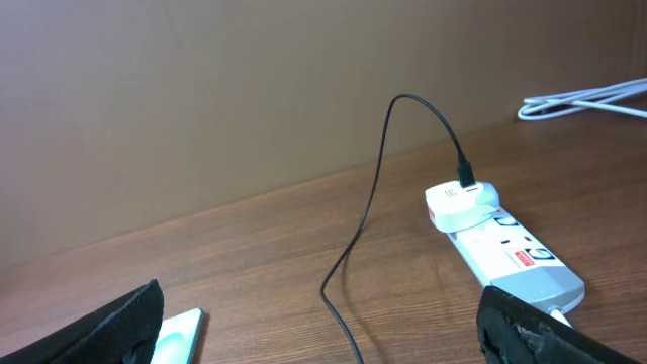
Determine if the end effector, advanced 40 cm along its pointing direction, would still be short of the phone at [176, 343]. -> No.
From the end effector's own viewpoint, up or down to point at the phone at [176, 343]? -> Go down.
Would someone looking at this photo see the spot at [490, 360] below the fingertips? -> Yes.
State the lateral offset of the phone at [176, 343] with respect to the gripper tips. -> 15.7 cm left, roughly.
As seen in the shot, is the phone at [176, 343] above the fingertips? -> No.
